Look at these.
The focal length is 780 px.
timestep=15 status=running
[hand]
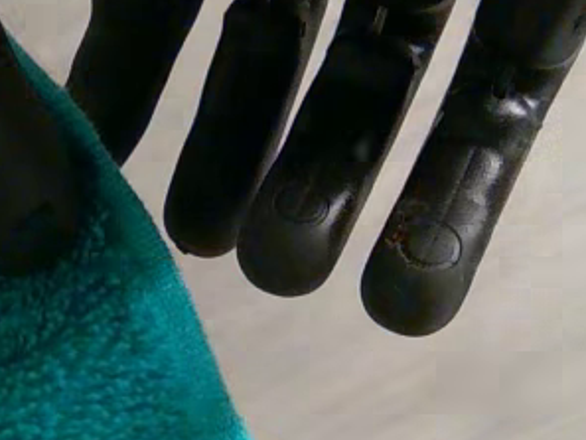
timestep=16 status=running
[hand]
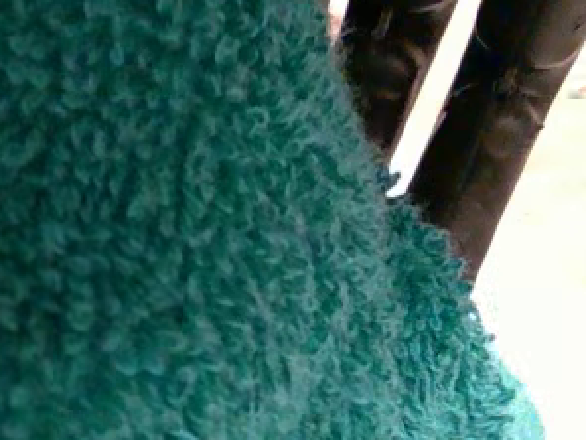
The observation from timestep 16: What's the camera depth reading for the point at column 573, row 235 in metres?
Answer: 0.633 m
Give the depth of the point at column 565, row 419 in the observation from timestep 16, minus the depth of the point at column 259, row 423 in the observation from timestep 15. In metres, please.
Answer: -0.181 m
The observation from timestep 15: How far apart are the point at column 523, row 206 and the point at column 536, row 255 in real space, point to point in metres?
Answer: 0.036 m
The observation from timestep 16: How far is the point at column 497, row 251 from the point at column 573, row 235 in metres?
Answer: 0.126 m
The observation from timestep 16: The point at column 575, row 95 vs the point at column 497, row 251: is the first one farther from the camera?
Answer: yep
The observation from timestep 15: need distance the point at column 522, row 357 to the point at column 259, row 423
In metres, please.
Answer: 0.193 m
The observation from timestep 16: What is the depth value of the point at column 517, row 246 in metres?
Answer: 0.589 m
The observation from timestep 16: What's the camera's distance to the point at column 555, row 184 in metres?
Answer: 0.649 m
